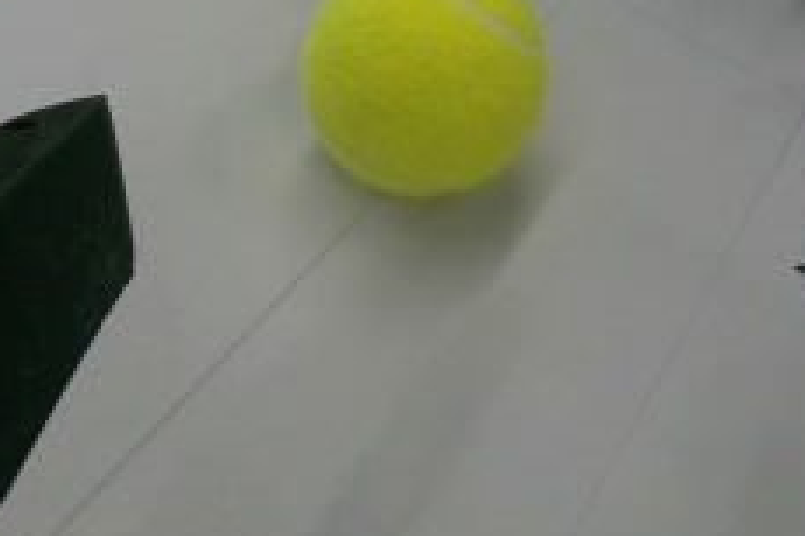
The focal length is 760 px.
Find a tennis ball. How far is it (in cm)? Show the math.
Location: (421, 64)
Opposite edges: (302, 73), (547, 73)
Size in pixels = 547 − 302 = 245 px
True size ≈ 6.2 cm
Depth = focal length × true size / size in pixels = 760 × 6.2 / 245 = 19.2 cm
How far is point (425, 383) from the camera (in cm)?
18.9
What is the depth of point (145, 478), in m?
0.17
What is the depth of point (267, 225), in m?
0.21
